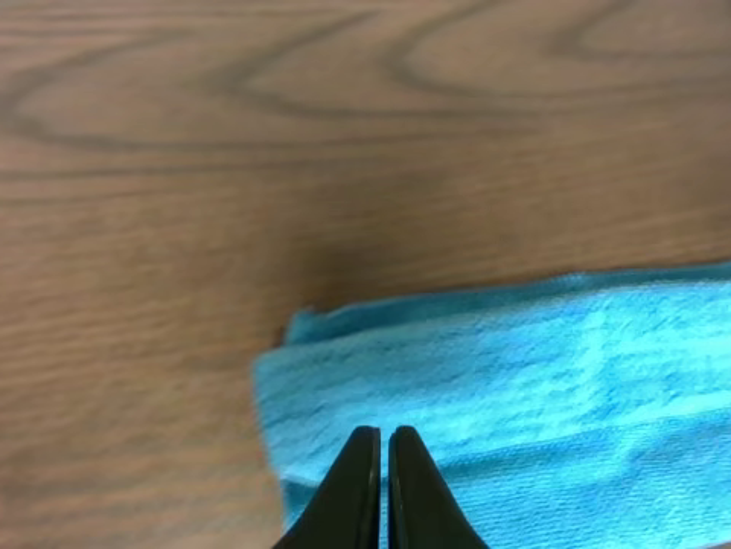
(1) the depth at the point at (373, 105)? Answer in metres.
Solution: 0.268m.
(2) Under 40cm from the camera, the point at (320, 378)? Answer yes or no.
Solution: Yes.
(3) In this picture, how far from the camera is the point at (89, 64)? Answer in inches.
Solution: 10.4in.
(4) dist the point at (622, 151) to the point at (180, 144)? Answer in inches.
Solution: 9.4in.
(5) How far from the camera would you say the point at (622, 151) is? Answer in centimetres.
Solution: 27.1cm.
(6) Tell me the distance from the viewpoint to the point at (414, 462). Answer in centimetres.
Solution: 7.5cm.
